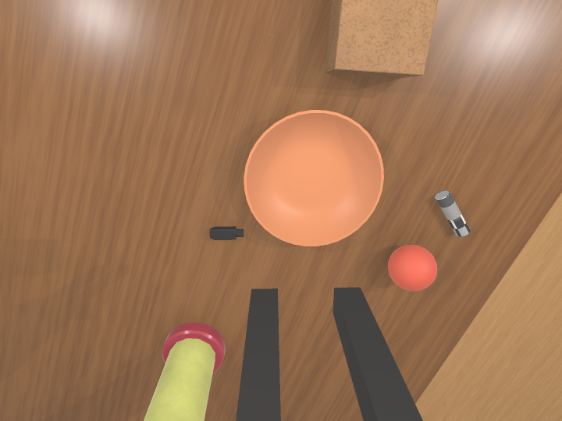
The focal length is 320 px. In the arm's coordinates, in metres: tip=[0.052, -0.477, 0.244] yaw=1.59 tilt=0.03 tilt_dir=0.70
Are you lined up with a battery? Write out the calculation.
Battery: pixel (453, 213)
Going straight down, the gripper lands at: (277, 151)
Error right in the image: about 0.224 m
Error up in the image: about -0.078 m
Image right, in the arm's axes = (cos(yaw), sin(yaw)) = (cos(1.59), sin(1.59)) = (-0.019, 1.000)
Image up, in the arm's axes = (-sin(yaw), cos(yaw)) = (-1.000, -0.019)
Move = error right * image right + error up * image up = 0.224 * (-0.019, 1.000) + (-0.078) * (-1.000, -0.019) = (0.074, 0.225) m
New position = tip + move = (0.052, -0.477) + (0.074, 0.225) = (0.126, -0.252) m
Length of the move = sqrt(0.074^2 + 0.225^2) = 0.237 m
Lined up (within 0.02 m)? 0.237 >= 0.02, so no
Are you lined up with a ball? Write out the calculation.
Ball: pixel (412, 267)
Going straight down, the gripper lands at: (277, 151)
Error right in the image: about 0.163 m
Error up in the image: about -0.135 m
Image right, in the arm's axes = (cos(yaw), sin(yaw)) = (cos(1.59), sin(1.59)) = (-0.019, 1.000)
Image up, in the arm's axes = (-sin(yaw), cos(yaw)) = (-1.000, -0.019)
Move = error right * image right + error up * image up = 0.163 * (-0.019, 1.000) + (-0.135) * (-1.000, -0.019) = (0.132, 0.166) m
New position = tip + move = (0.052, -0.477) + (0.132, 0.166) = (0.184, -0.311) m
Length of the move = sqrt(0.132^2 + 0.166^2) = 0.212 m
Lined up (within 0.02 m)? 0.212 >= 0.02, so no
